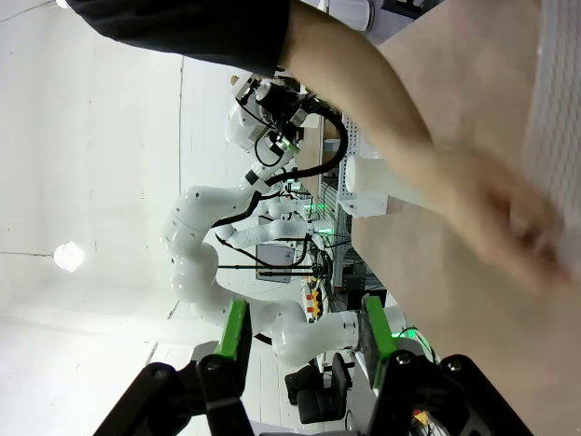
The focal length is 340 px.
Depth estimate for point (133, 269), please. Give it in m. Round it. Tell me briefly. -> 4.1 meters from the camera.
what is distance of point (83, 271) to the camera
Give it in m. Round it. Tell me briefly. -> Depth: 4.0 meters.
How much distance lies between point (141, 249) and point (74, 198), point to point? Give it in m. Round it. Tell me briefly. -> About 1.1 meters, straight-line.
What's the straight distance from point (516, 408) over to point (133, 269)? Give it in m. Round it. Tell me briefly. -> Approximately 4.5 meters.
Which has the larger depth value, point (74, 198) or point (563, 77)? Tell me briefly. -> Point (74, 198), I'd say.
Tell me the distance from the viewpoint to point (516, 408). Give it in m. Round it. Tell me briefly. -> Depth: 0.3 meters.
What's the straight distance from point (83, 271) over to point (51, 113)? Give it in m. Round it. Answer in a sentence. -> It's about 2.1 meters.
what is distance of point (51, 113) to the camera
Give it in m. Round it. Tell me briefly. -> Roughly 3.4 meters.
